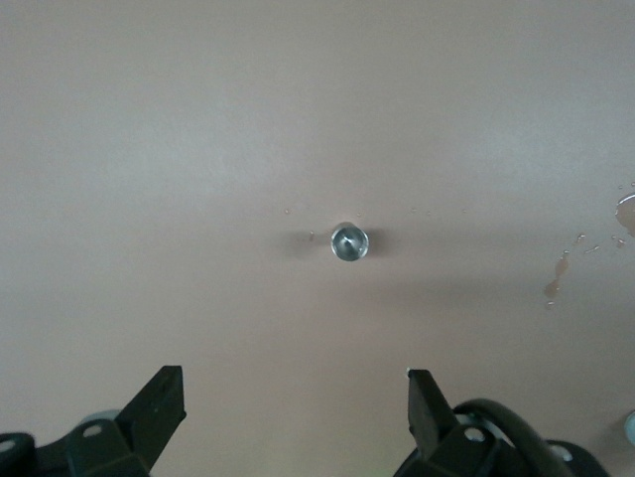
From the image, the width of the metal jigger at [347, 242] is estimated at five centimetres.
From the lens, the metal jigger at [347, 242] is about fifty-one centimetres away.
